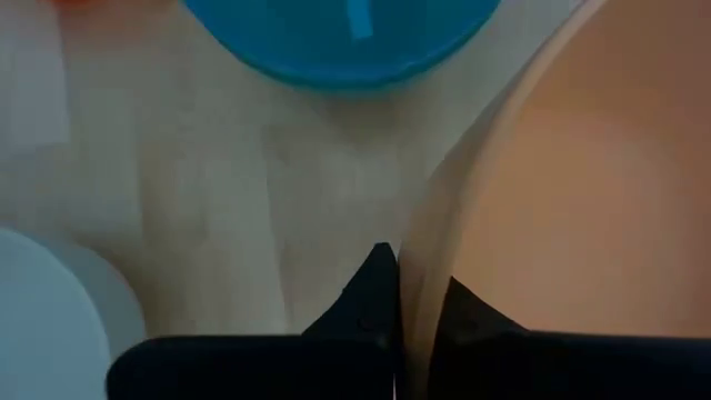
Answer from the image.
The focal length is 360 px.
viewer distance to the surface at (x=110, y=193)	24.0 cm
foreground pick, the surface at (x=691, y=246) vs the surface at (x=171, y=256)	the surface at (x=691, y=246)
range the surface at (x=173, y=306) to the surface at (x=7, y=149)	15.7 cm
